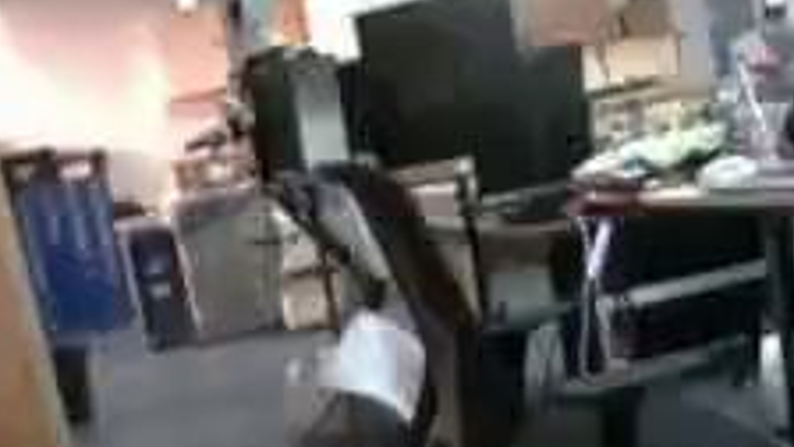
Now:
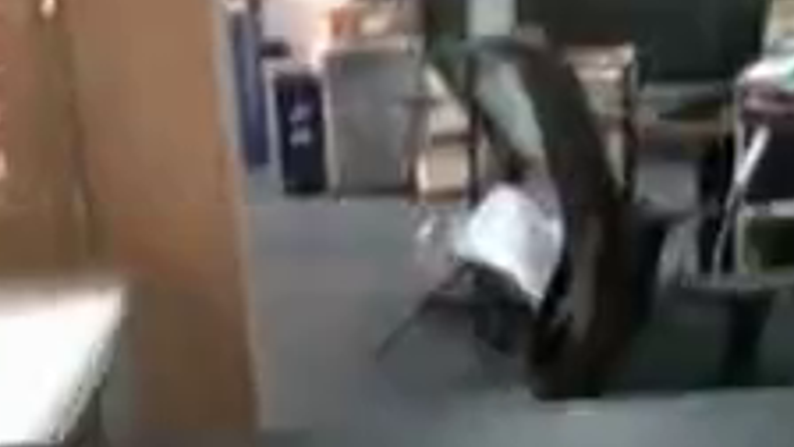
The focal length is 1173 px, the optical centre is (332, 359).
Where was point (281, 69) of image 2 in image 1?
[133, 226]
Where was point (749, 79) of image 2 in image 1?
[585, 175]
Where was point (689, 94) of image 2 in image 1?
[529, 196]
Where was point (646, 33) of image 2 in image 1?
[478, 144]
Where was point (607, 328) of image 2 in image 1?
[479, 443]
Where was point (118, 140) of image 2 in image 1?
out of view
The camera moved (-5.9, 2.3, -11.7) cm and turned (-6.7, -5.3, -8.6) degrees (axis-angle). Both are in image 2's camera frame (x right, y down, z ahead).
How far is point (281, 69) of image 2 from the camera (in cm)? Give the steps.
Same point in image 1: (133, 226)
Lens distortion: small
Corrected for the turn = (133, 226) rotated by (6.7, 5.3, 8.6) degrees = (272, 66)
Disparity in x = 272 - 281 = -9 px, too small to triangulate
Depth ≈ 651.9 cm
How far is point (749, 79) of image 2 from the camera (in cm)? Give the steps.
Same point in image 1: (585, 175)
Lens distortion: small
Corrected for the turn = (585, 175) rotated by (6.7, 5.3, 8.6) degrees = (745, 76)
Disparity in x = 745 - 749 = -4 px, too small to triangulate
Depth ≈ 245.5 cm
